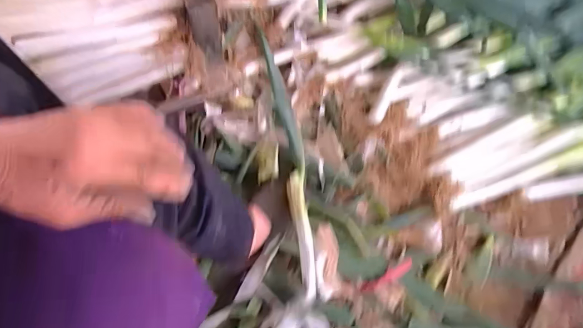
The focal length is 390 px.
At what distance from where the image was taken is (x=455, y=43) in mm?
856

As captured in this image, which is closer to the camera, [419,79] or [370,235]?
[370,235]

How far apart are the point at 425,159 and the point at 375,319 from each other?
0.32 m

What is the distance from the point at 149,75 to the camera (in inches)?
24.58

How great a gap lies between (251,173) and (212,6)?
1.134ft

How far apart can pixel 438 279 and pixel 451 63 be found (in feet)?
1.54

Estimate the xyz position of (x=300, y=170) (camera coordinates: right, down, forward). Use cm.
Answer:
(1.6, 1.3, 71.9)

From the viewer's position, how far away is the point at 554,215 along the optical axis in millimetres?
771

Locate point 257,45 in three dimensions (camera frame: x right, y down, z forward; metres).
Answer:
(-0.080, -0.277, 0.905)

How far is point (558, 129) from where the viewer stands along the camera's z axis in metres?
0.78

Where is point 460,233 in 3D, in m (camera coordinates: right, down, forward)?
(0.330, 0.136, 0.752)

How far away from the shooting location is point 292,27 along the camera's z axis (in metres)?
0.91

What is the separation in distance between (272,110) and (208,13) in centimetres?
31.5

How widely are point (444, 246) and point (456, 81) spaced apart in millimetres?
374

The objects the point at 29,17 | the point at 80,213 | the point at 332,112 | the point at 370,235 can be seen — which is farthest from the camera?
the point at 332,112

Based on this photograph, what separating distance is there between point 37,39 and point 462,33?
31.39 inches

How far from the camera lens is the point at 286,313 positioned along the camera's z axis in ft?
2.16

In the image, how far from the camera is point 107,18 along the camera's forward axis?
0.55 metres

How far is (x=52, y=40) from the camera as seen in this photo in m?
0.51

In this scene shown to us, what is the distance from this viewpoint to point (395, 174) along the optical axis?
77.8 cm

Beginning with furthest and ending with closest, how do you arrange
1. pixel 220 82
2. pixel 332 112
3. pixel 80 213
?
pixel 332 112
pixel 220 82
pixel 80 213

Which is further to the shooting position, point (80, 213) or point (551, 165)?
point (551, 165)

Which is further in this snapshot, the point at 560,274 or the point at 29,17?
the point at 560,274
